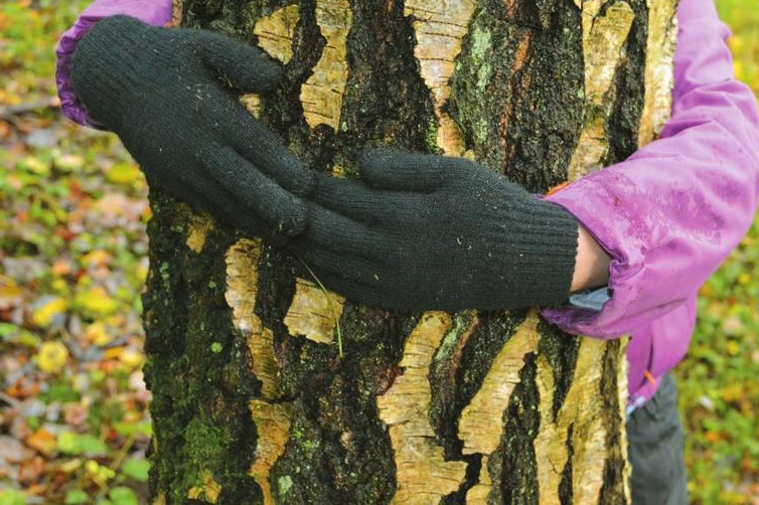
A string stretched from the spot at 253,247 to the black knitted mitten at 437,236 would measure 13.9 cm.
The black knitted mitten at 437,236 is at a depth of 79.6 cm.
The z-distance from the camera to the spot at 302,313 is 83.5 cm.
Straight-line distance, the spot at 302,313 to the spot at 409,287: 8.7 cm.
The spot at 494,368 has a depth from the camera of 85.4 cm.
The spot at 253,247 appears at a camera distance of 84.3 cm.
